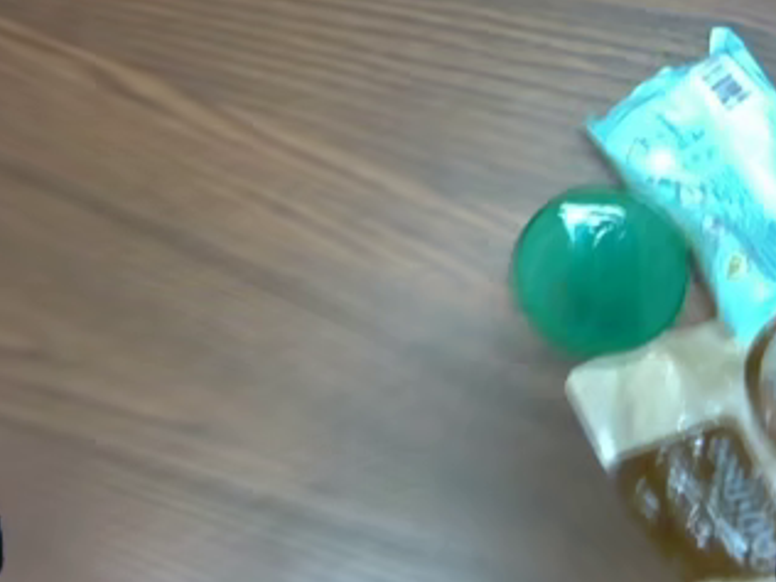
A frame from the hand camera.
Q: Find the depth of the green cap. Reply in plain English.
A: From the lens, the green cap is about 0.291 meters away.
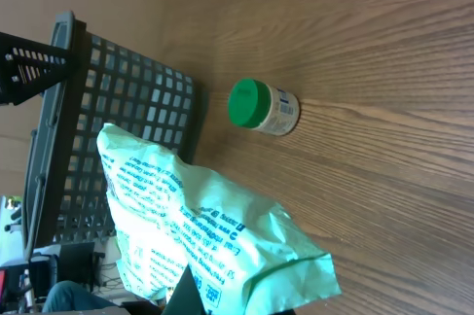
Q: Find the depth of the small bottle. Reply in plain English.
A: From the lens, the small bottle is about 0.408 meters away.
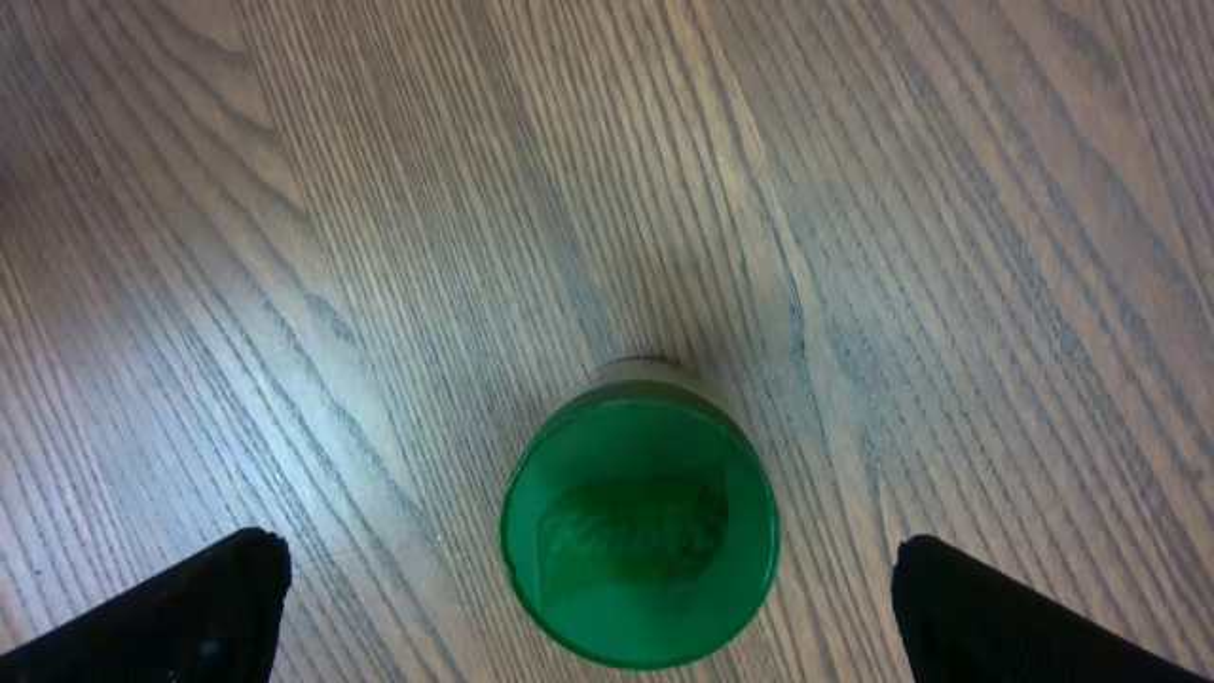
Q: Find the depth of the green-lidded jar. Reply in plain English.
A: From the lens, the green-lidded jar is about 0.140 meters away.
